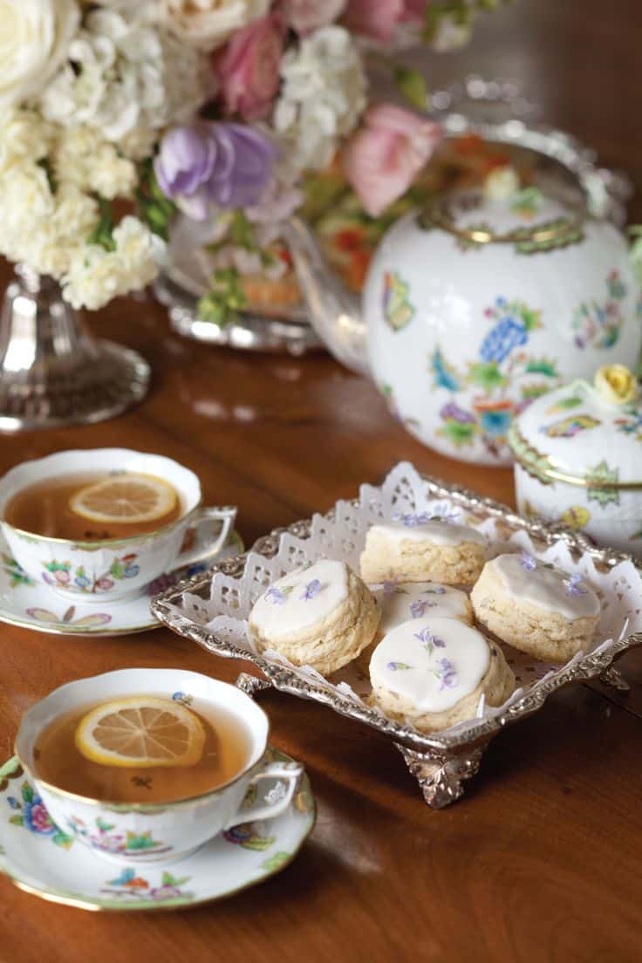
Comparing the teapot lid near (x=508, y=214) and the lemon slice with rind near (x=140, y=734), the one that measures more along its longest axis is the teapot lid.
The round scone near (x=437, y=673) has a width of 2.3in.
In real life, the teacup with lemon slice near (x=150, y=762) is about 4.5in long.
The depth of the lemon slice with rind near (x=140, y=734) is 33.3in.
